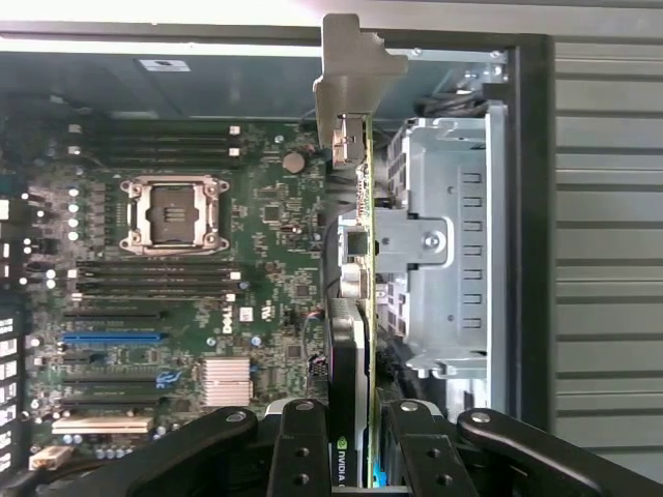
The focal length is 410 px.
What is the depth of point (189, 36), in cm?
24.4
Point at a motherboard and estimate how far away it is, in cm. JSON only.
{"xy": [169, 243], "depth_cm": 38.6}
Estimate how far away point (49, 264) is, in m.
0.38
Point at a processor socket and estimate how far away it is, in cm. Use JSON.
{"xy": [171, 209], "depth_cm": 38.7}
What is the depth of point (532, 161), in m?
0.25
